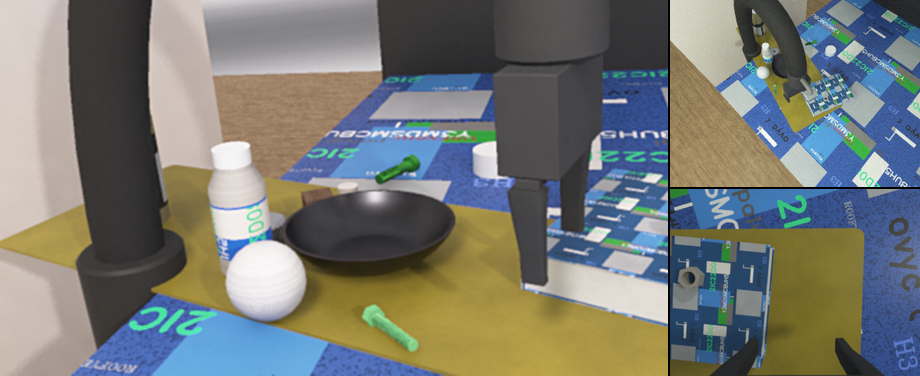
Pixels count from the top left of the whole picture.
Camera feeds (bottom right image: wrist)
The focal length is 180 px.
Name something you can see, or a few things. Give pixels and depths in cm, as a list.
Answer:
- nut (685,278): 17.9 cm
- book (721,298): 18.5 cm

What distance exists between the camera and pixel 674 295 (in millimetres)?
186

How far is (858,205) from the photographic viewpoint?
206 mm

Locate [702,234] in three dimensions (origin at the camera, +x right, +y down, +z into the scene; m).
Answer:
(-0.106, -0.055, 0.210)

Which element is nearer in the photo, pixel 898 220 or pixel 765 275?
pixel 765 275

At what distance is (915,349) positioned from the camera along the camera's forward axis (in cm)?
22.1

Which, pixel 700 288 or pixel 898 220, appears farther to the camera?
pixel 898 220

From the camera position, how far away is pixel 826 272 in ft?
0.693

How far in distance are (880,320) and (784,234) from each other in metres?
0.152

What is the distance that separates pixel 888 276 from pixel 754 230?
0.164 metres

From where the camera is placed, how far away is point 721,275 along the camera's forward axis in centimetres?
18.3

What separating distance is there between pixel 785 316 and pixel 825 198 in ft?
0.472

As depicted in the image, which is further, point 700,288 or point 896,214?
point 896,214

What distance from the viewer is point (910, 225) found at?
0.680 ft

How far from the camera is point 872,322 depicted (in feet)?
0.718

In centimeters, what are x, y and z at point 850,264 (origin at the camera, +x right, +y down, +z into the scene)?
(6.4, -2.1, 21.0)

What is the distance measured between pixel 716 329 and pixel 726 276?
0.056 m

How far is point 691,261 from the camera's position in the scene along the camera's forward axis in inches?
7.17
